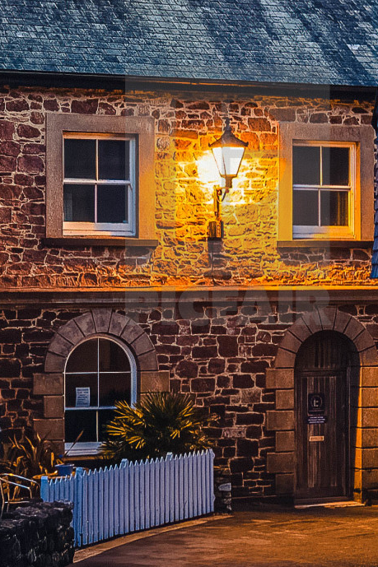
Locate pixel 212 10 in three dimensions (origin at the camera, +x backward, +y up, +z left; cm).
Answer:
(-2111, 429, -36)

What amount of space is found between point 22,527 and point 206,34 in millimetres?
9063

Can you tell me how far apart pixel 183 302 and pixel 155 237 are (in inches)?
40.9

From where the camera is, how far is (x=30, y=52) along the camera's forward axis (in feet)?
62.8

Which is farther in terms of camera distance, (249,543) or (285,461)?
(285,461)

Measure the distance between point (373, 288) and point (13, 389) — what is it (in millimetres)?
5624

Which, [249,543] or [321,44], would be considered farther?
[321,44]

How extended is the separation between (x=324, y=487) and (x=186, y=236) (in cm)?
459

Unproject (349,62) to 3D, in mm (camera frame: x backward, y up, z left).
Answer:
(-20786, 3418, -2482)

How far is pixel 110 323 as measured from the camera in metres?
19.5

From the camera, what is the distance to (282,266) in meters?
20.4

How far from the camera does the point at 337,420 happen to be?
21.4 metres

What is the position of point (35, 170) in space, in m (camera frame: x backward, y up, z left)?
(-19.13, 1.59, 2.16)

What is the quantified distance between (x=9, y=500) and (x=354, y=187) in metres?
7.27

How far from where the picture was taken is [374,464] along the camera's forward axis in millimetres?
21079

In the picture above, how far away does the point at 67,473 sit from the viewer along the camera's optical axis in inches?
741

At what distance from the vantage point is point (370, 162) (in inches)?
815

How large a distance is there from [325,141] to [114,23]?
144 inches

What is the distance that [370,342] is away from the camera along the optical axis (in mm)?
20936

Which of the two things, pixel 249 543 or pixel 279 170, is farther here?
pixel 279 170

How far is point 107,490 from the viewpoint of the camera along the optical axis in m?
17.5
